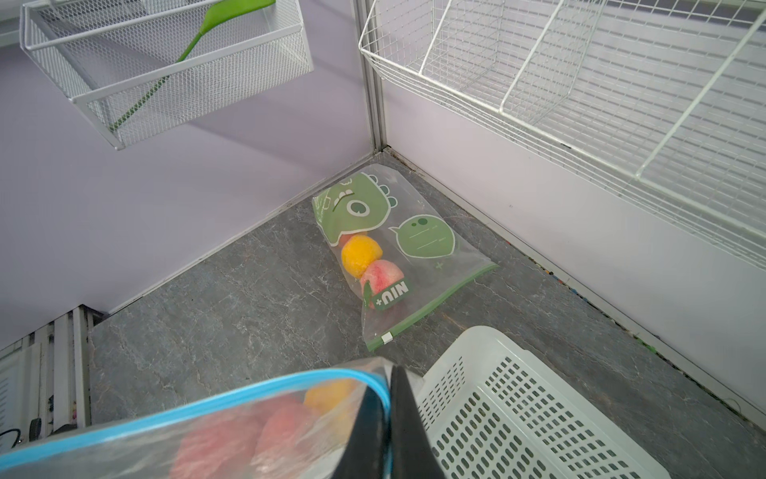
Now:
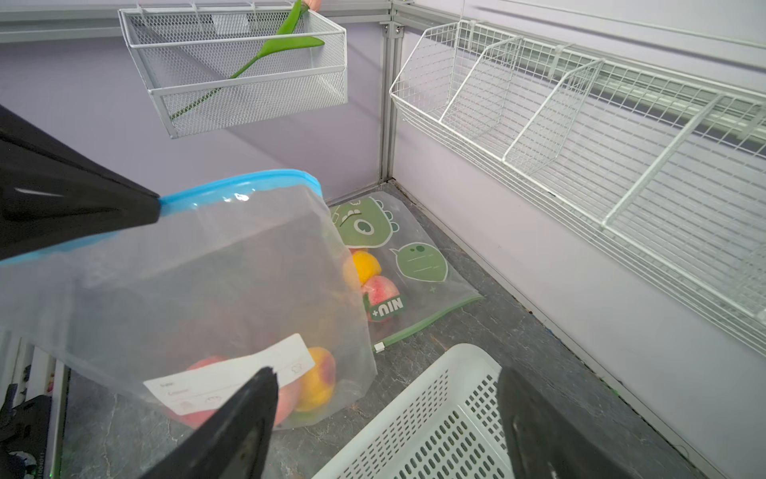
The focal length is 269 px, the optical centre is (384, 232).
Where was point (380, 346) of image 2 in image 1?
[387, 337]
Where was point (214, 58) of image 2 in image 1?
[150, 41]
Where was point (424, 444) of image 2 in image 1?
[445, 431]
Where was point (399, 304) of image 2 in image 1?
[403, 289]
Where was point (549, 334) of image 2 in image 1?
[574, 295]
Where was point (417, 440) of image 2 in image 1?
[436, 428]
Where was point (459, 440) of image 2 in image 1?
[481, 422]
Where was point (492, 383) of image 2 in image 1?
[512, 365]
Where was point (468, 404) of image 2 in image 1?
[488, 384]
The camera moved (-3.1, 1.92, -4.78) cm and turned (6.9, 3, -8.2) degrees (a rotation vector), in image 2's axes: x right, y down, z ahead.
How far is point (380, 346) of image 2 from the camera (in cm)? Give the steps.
Same point in image 1: (387, 337)
Lens distortion: small, but non-square pixels can throw off triangulation
Depth ≈ 41.9 cm
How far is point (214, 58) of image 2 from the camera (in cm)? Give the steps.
Same point in image 1: (150, 41)
Lens distortion: small, but non-square pixels can throw off triangulation
Depth ≈ 42.8 cm
